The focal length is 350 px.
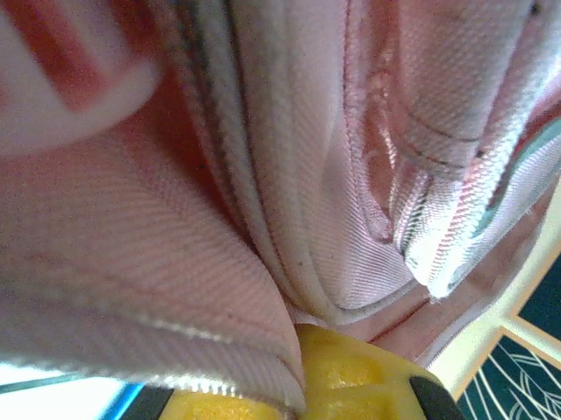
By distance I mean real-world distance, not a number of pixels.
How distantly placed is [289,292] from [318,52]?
5.7 cm

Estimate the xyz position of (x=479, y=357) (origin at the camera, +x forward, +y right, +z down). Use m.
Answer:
(0.644, 0.375, 0.273)

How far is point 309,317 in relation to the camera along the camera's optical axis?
0.099m

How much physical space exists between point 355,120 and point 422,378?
5.8cm

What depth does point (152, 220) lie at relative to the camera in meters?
0.063

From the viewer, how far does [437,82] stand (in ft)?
0.235

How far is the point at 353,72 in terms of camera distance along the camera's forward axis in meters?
0.080

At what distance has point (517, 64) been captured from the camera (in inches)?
2.56

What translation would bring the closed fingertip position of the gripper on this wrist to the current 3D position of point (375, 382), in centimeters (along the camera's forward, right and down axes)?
(-3.1, 1.6, -0.3)

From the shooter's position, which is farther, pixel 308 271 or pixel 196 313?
pixel 308 271

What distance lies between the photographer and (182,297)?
0.058 m

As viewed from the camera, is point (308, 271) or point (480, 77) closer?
point (480, 77)

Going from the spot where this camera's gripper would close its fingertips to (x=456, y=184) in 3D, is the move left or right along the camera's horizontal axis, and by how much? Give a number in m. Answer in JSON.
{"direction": "right", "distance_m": 0.040}

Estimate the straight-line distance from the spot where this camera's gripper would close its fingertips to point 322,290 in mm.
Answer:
16

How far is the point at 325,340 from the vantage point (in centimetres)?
7.8

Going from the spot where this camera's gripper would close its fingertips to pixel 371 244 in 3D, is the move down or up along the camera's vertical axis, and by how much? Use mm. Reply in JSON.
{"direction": "up", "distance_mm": 24}

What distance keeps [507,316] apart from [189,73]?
0.756m

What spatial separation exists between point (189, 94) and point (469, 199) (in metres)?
0.067

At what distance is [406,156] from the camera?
84mm

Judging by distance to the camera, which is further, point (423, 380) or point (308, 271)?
point (308, 271)

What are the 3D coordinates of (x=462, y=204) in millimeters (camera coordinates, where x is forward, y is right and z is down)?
(83, 44, -2)

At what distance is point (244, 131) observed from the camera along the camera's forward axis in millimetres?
69

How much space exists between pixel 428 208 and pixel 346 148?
2.6cm

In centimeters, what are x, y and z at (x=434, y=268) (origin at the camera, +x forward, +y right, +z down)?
(9.6, 4.3, 1.6)

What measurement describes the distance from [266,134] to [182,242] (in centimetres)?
2.6
